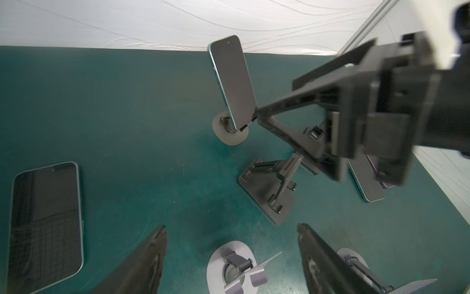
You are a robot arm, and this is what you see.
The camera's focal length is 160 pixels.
the phone at (232, 81) depth along approach from the gripper tips (inches): 9.3
TCP line-up move for the phone at (232, 81) (inches): right 0.2, up 1.8
